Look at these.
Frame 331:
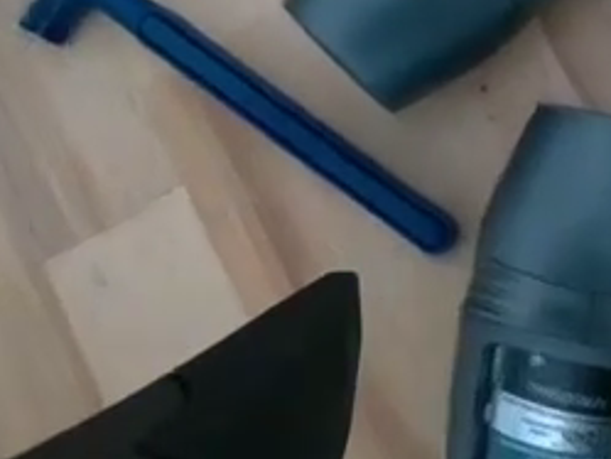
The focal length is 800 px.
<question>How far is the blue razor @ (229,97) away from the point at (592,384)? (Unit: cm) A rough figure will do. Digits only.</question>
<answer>10</answer>
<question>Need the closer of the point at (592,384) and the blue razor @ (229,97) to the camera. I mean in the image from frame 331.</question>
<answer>point at (592,384)</answer>
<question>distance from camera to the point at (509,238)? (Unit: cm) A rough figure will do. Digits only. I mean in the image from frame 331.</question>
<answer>14</answer>
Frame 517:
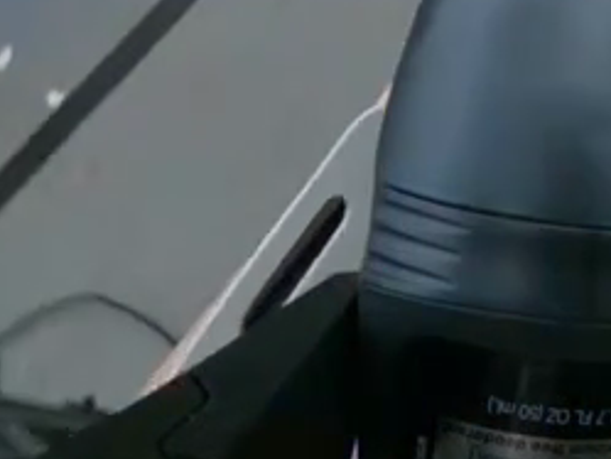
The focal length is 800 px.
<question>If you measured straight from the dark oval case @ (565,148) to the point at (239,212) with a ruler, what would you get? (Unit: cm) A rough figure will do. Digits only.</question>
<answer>126</answer>
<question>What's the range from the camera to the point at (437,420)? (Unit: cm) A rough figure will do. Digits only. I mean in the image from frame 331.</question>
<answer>18</answer>
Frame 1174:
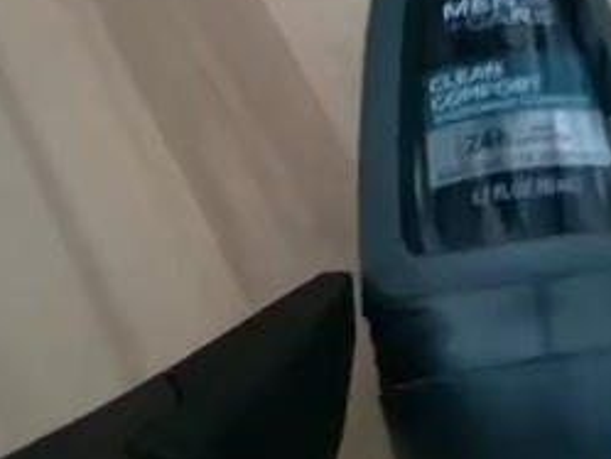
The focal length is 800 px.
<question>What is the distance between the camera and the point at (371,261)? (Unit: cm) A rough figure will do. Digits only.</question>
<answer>10</answer>
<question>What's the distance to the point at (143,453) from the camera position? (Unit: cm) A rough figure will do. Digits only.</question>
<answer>7</answer>
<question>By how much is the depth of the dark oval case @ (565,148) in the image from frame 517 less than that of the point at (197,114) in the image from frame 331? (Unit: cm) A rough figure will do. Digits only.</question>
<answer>12</answer>
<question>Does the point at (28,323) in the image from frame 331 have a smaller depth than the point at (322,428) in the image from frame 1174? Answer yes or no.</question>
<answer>no</answer>
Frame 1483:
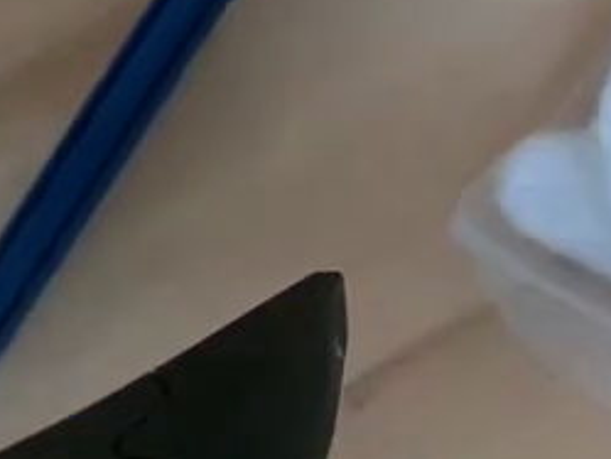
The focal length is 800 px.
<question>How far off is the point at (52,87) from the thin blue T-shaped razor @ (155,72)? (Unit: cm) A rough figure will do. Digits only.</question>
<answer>2</answer>
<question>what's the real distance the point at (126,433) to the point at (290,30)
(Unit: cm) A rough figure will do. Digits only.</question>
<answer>9</answer>
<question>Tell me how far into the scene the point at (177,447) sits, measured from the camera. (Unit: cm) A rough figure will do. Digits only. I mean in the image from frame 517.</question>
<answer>7</answer>
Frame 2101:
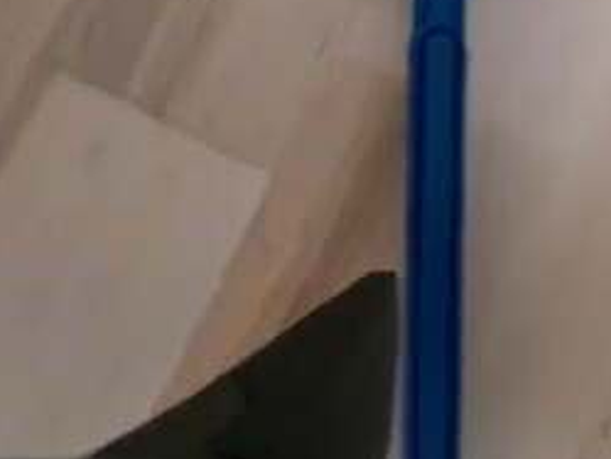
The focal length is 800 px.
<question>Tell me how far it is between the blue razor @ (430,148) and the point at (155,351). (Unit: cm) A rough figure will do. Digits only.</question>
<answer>6</answer>
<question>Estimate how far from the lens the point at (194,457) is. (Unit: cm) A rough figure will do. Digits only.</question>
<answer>6</answer>
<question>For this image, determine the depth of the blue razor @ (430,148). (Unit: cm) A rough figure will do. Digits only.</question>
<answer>13</answer>
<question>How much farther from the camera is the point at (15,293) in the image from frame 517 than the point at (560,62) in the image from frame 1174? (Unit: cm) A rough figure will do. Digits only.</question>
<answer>133</answer>
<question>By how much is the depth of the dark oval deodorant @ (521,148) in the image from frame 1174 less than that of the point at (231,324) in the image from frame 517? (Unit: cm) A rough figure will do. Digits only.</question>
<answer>17</answer>
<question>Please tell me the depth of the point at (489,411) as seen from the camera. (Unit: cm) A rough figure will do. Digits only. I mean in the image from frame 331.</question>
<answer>15</answer>
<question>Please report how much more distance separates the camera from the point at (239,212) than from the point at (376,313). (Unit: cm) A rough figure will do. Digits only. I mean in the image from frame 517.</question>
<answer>124</answer>
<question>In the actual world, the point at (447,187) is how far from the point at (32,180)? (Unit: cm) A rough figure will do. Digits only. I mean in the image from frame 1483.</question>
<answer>7</answer>
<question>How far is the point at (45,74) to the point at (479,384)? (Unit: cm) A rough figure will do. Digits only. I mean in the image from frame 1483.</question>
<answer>10</answer>
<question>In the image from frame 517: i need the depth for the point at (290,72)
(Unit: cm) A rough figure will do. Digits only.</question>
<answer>139</answer>
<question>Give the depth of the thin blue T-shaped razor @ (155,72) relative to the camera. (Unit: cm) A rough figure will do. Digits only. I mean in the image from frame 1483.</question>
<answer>13</answer>
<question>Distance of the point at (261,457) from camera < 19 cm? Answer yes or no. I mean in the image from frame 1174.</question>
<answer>yes</answer>
